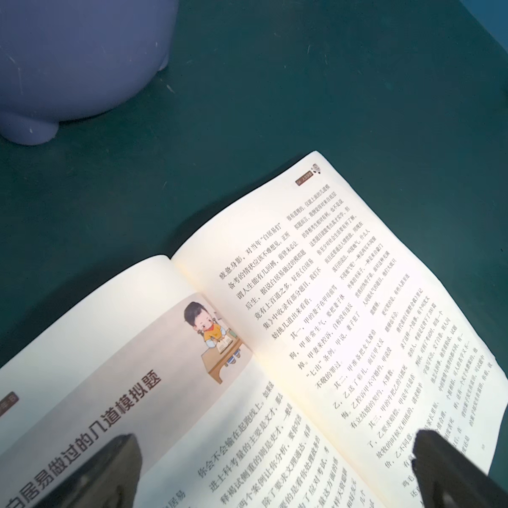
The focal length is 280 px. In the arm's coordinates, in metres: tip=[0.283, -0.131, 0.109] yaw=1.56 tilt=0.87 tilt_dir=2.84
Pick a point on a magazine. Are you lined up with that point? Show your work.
Magazine: pixel (247, 376)
Going straight down, the gripper lands at: (241, 407)
Gap right in the image ~ 0.004 m
Gap up in the image ~ 0.014 m
Image right, in the arm's axes = (cos(yaw), sin(yaw)) = (cos(1.56), sin(1.56)) = (0.011, 1.000)
Image up, in the arm's axes = (-sin(yaw), cos(yaw)) = (-1.000, 0.011)
Move = gap right * image right + gap up * image up = 0.004 * (0.011, 1.000) + 0.014 * (-1.000, 0.011) = (-0.014, 0.004) m
Target = tip + move = (0.283, -0.131) + (-0.014, 0.004) = (0.269, -0.127) m
Distance to move = sqrt((-0.014)**2 + 0.004**2) = 0.015 m
Lined up (within 0.02 m)? 0.015 < 0.02, so yes
